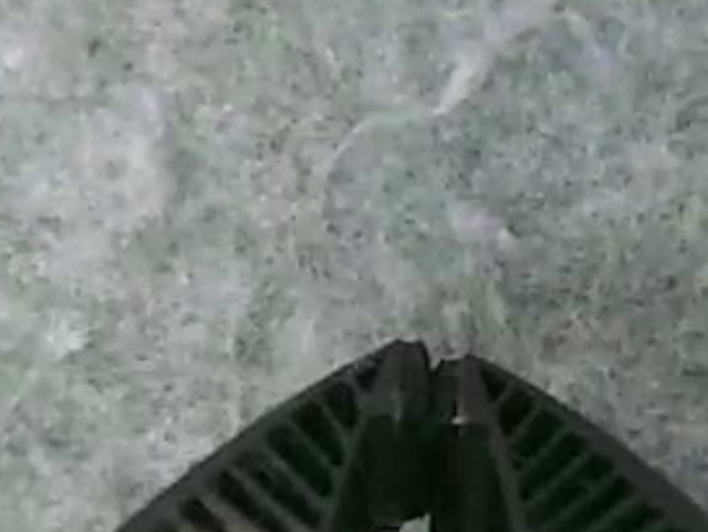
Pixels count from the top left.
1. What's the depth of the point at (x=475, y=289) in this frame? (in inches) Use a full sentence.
Along the camera's viewing axis, the point at (x=475, y=289) is 5.5 inches out.
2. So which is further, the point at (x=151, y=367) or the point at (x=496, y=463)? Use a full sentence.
When the point at (x=151, y=367) and the point at (x=496, y=463) are compared by camera distance, the farther is the point at (x=151, y=367).
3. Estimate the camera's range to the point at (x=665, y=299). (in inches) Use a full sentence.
The distance between the camera and the point at (x=665, y=299) comes out to 5.3 inches.
